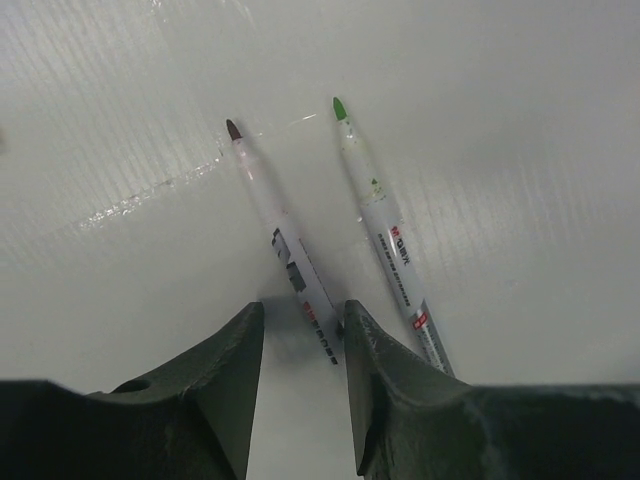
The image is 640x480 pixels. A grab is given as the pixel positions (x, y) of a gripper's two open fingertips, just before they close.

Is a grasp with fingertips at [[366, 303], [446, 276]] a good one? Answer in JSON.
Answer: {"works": true}

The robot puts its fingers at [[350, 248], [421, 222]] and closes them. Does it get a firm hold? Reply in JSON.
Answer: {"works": true}

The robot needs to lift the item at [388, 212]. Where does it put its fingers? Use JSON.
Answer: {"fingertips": [[347, 262], [432, 227]]}

